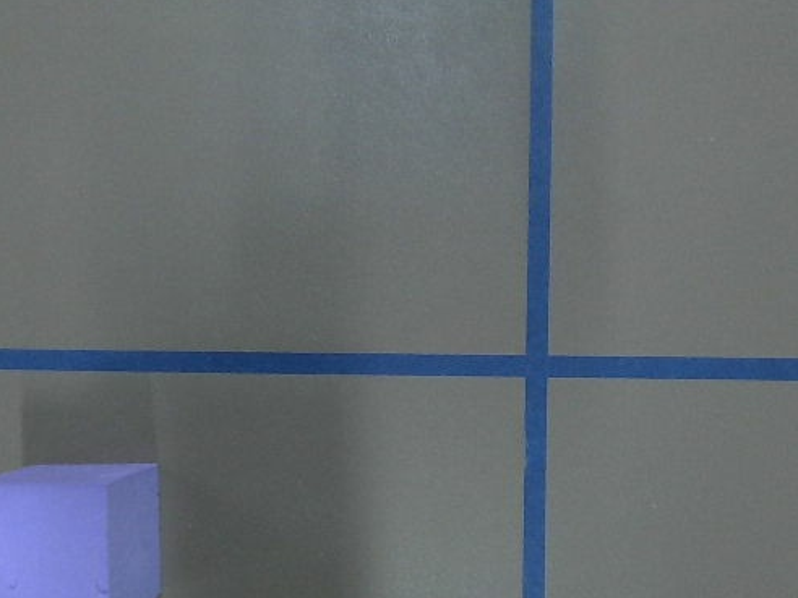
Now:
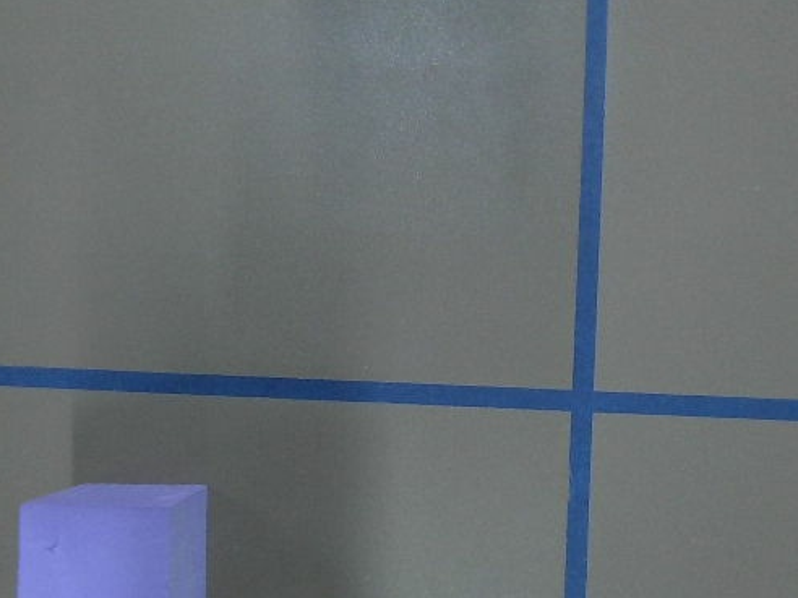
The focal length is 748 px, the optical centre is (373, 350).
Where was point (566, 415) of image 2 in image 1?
[520, 381]
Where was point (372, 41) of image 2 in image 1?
[310, 3]
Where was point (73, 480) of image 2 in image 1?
[23, 463]
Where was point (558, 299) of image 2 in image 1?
[510, 262]
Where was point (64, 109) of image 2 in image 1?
[0, 85]
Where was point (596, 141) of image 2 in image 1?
[544, 98]
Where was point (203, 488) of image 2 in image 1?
[153, 466]
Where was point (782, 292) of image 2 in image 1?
[742, 248]
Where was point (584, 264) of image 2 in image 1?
[536, 226]
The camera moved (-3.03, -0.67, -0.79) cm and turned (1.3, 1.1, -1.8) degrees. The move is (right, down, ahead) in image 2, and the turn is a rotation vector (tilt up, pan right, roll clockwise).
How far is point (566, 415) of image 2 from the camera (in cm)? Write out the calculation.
Match in image 1: (520, 381)
Lens distortion: small
Corrected for the turn = (520, 381) rotated by (-1.3, -1.1, 1.8) degrees = (504, 402)
Disparity in x = 504 − 566 = -62 px
Pixels from centre = 504 − 373 = 131 px
Depth = (focal length × move right − pixels from centre × move ahead) ÷ disparity = (748 × (-3.03) − 131 × (-0.79)) ÷ (-62) = (-2266.44 − (-103.49)) ÷ (-62) = -2162.95 ÷ (-62) = 34.9 cm
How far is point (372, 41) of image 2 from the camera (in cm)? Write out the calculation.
Match in image 1: (310, 3)
Lens distortion: small
Corrected for the turn = (310, 3) rotated by (-1.3, -1.1, 1.8) degrees = (307, 21)
Disparity in x = 307 − 372 = -65 px
Pixels from centre = 307 − 373 = -66 px
Depth = (focal length × move right − pixels from centre × move ahead) ÷ disparity = (748 × (-3.03) − (-66) × (-0.79)) ÷ (-65) = (-2266.44 − 52.14) ÷ (-65) = -2318.58 ÷ (-65) = 35.7 cm
